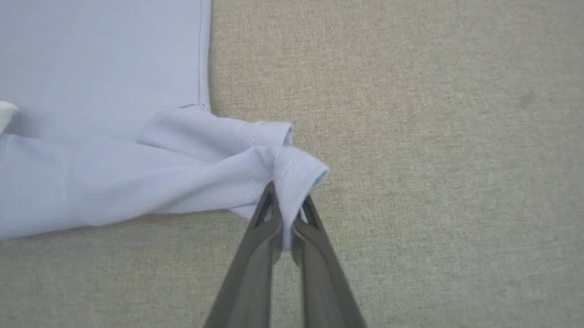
### Work out how far the point at (399,307) is from the camera's viewpoint. (Unit: cm)
It's 14.0 centimeters away.

### Estimate the camera's range to the point at (185,105). (Unit: cm)
16.9 centimeters from the camera.

### How far away does the point at (491,140) sit from the point where this was shot? (Unit: cm)
It's roughly 16.4 centimeters from the lens.

